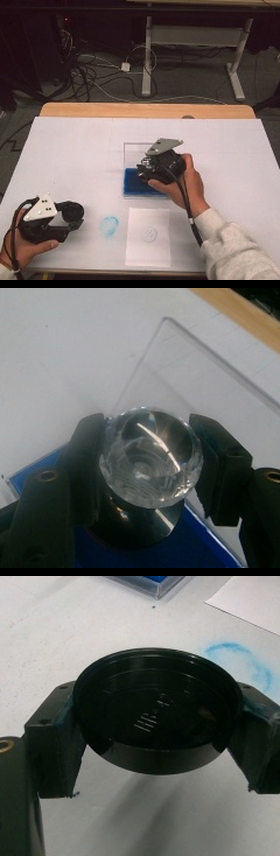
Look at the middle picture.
The true width of the faceted stamp near 149,457 is 0.03 metres.
The faceted stamp near 149,457 appears at a camera distance of 0.09 metres.
